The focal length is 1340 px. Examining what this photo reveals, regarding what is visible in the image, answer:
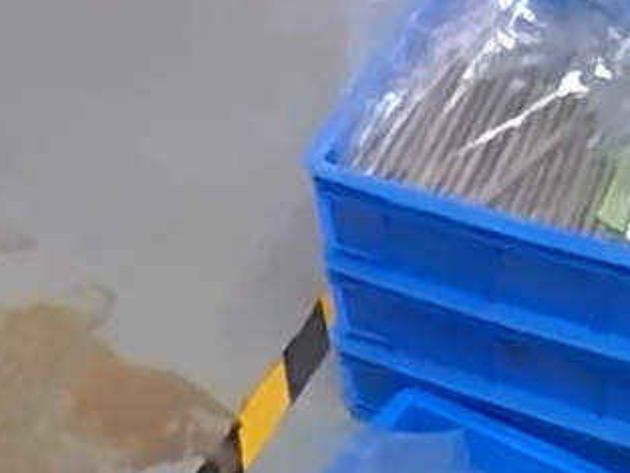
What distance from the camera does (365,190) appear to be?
1.010m

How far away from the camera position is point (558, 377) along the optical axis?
1064 millimetres

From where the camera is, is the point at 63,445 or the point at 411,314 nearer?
the point at 411,314

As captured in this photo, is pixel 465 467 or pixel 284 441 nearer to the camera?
pixel 465 467

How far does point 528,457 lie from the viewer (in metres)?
1.071

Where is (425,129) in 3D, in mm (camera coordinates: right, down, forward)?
(86, -83, 1037)

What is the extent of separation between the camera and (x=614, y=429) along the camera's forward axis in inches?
41.96

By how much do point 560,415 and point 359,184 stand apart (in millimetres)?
268

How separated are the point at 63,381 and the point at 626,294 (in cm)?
58.1

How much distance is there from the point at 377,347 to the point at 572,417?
17.9cm

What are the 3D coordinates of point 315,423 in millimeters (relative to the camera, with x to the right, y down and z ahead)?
(0, 174, 1241)

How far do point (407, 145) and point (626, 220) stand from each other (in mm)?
184

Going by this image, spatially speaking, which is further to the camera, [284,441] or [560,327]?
[284,441]

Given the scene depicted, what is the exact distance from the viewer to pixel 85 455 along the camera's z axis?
122.7cm

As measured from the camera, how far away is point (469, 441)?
1097 millimetres

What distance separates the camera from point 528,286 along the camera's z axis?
39.66 inches

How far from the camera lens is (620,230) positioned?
0.976 metres

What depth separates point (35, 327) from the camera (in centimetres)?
134.7

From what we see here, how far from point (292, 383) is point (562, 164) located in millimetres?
381

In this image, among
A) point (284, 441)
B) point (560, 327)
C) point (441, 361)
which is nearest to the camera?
point (560, 327)

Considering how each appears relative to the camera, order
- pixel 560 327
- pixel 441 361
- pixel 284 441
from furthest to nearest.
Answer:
pixel 284 441
pixel 441 361
pixel 560 327

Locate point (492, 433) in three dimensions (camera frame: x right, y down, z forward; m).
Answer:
(0.148, 0.165, 1.105)

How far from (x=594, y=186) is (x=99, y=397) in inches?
20.81
